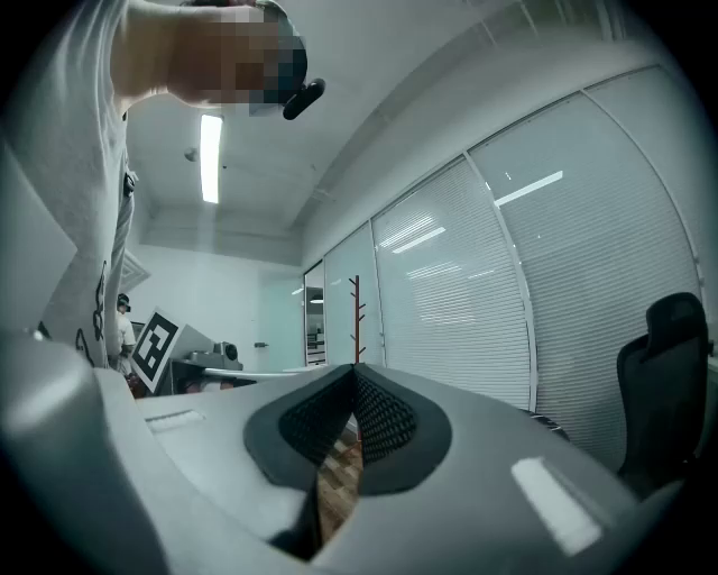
Operator: Am I right that the surface at (435, 185) is closer to the camera than the surface at (211, 206), or not?
Robot: yep
Operator: Am I right that the surface at (495, 246) is closer to the camera than the surface at (439, 317), or not?
Robot: yep
Operator: Am I right that the surface at (440, 301) is closer to the camera than the surface at (402, 165), or not?
Robot: yep
Operator: So how far away from us is the surface at (355, 186) in this picture? Answer in a sentence.
Robot: In this image, the depth of the surface at (355, 186) is roughly 2.019 meters.
